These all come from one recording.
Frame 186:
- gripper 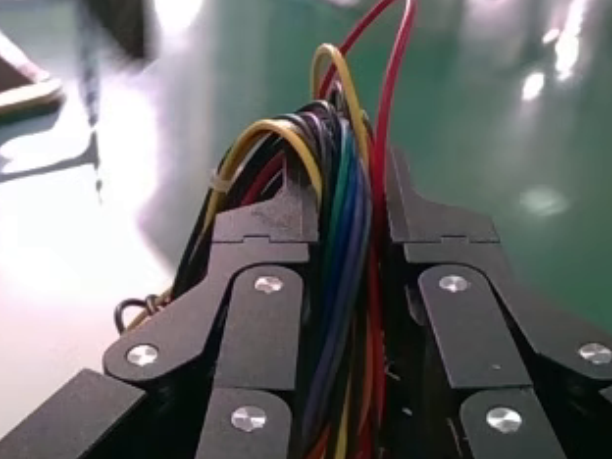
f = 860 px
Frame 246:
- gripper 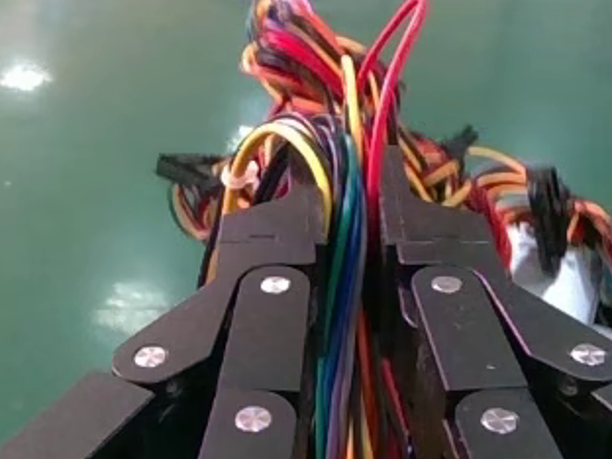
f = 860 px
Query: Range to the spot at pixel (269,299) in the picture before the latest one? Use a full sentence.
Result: Seen from the camera, the spot at pixel (269,299) in the picture before the latest one lies at a depth of 0.11 metres.
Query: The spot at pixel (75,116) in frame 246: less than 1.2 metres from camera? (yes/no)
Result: No
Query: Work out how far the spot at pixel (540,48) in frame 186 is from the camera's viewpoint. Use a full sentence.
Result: The distance between the lens and the spot at pixel (540,48) in frame 186 is 3.45 metres.
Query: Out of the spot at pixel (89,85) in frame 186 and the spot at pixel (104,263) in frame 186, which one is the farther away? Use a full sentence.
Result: Depth comparison of the spot at pixel (89,85) in frame 186 and the spot at pixel (104,263) in frame 186: the farther is the spot at pixel (89,85) in frame 186.
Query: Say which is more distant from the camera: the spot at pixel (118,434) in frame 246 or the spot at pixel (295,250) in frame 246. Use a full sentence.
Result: Ranking the spot at pixel (118,434) in frame 246 and the spot at pixel (295,250) in frame 246 by depth, the farther comes out as the spot at pixel (295,250) in frame 246.
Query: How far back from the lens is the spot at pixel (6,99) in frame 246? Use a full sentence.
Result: The scene depth at the spot at pixel (6,99) in frame 246 is 2.26 metres.
